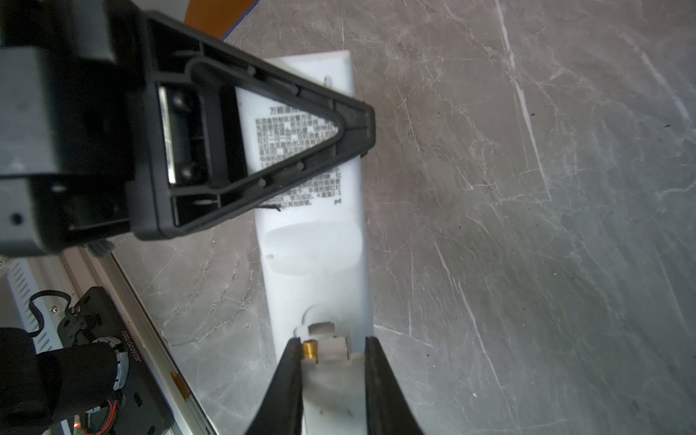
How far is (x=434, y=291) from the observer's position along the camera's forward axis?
0.775 ft

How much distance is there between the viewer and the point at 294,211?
0.10 meters

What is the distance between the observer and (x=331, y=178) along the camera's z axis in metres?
0.10

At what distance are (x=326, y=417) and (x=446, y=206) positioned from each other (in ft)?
0.70

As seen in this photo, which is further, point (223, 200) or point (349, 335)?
point (349, 335)

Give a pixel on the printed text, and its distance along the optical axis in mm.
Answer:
(296,136), 98 mm

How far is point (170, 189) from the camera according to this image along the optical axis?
0.08m

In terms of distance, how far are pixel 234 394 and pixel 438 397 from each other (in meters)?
0.20

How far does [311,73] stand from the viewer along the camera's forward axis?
96 millimetres

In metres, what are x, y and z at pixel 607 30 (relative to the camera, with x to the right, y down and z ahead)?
(0.292, -0.183, 0.266)

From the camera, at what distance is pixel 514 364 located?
0.21 metres

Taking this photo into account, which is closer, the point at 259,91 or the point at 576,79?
the point at 259,91

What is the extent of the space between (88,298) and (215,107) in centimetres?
39.0

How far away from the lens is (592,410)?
7.49 inches

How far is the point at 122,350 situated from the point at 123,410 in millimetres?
57

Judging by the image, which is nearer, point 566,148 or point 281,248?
point 281,248

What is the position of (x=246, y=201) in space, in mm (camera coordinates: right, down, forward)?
(-33, -3, 88)

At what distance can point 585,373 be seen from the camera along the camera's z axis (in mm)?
197
